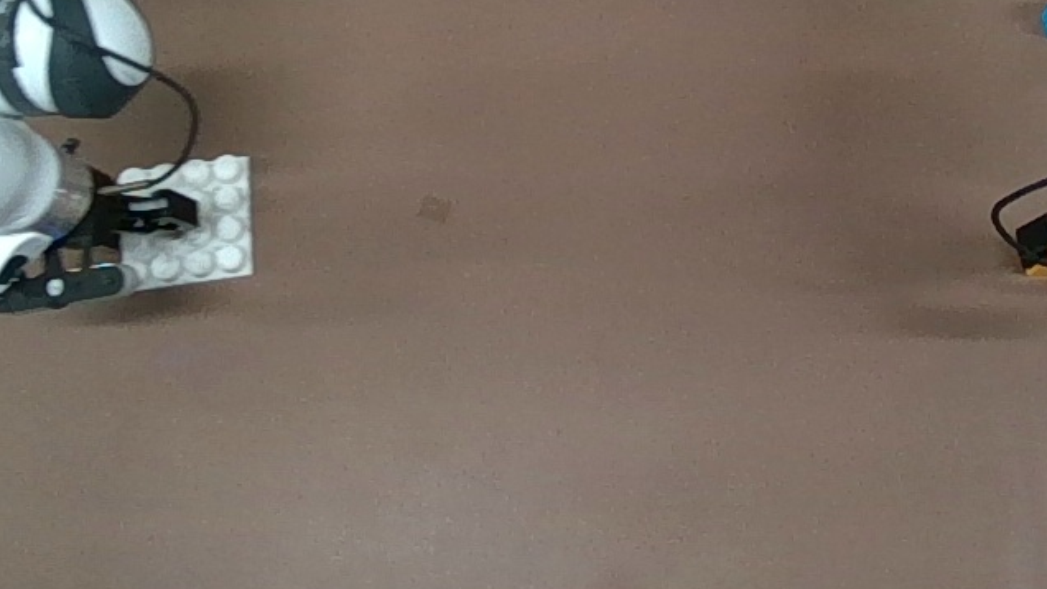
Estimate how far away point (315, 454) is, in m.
1.030
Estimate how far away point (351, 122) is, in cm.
114.4
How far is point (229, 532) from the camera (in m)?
1.007
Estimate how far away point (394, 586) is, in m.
0.992
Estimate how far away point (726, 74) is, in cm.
115.9
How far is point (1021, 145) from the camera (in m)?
1.128
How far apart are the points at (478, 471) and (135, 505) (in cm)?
32.3
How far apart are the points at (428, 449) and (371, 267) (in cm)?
19.4
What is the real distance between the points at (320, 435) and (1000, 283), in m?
0.691
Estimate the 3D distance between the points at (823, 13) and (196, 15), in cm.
69.2
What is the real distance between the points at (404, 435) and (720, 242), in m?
0.367
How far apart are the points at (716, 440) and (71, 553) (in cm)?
61.3
